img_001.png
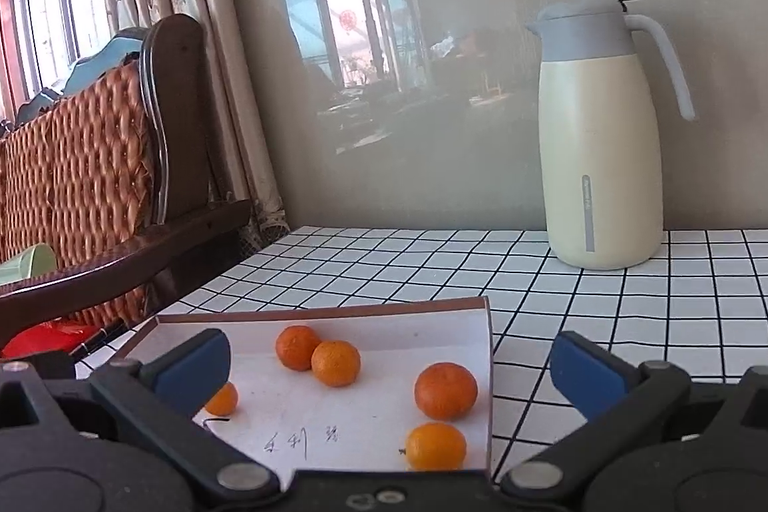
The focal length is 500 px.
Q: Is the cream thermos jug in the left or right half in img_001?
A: Right
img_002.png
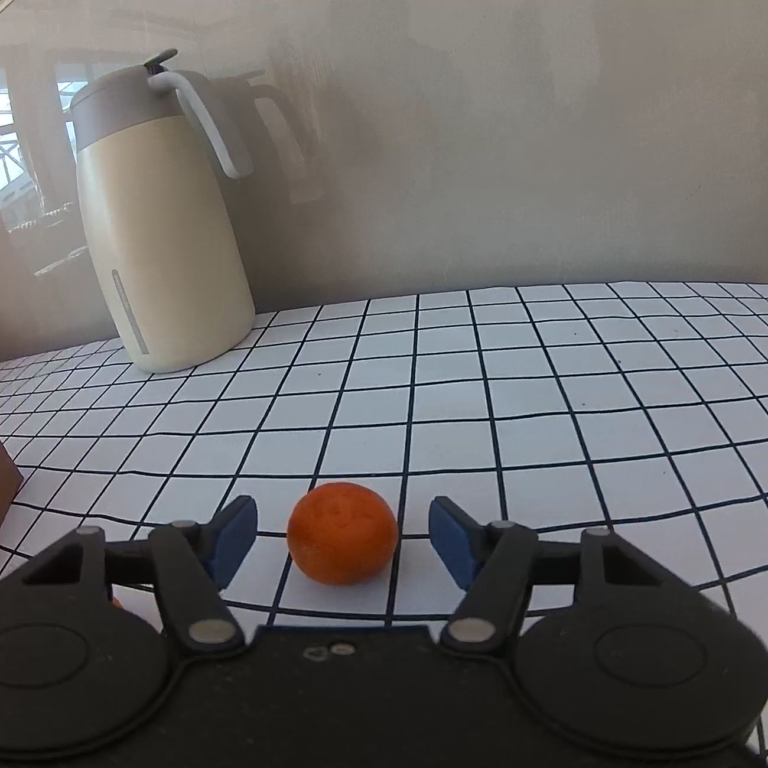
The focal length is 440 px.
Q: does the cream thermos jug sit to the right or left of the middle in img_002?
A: Left
